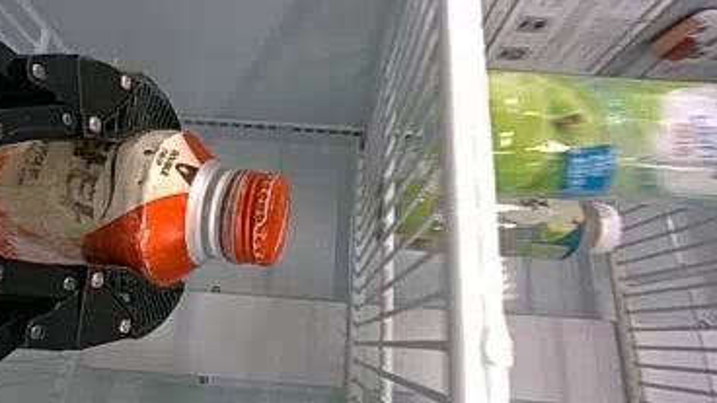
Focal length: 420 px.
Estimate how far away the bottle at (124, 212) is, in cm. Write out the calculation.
Real size ≈ 4.1 cm
Endpoints: (124, 143), (124, 265)
Size in pixels = 265 - 143 = 122 px
Distance from the camera = focal length * real size / size in pixels = 420 * 4.1 / 122 = 14.1 cm
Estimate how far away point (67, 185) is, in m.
0.14
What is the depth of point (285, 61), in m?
0.37
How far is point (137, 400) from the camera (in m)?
0.42
